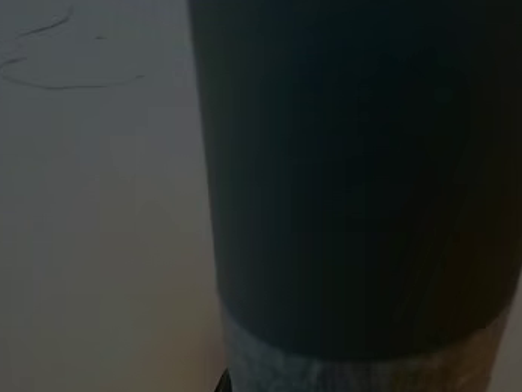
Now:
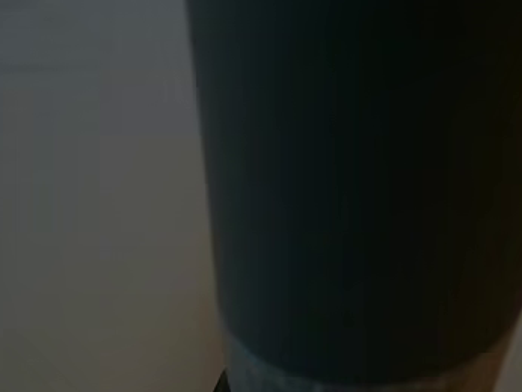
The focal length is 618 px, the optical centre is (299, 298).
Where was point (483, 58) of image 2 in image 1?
on the gripper
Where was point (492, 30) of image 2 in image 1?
on the gripper
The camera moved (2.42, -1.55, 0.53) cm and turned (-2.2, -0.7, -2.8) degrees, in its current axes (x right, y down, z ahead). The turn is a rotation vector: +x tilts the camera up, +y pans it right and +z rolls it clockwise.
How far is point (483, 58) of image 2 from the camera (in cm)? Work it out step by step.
In image 1: it moves with the camera, so can't triangulate
Estimated depth ≈ 3.8 cm
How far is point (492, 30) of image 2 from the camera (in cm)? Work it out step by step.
In image 1: it moves with the camera, so can't triangulate
Estimated depth ≈ 3.8 cm
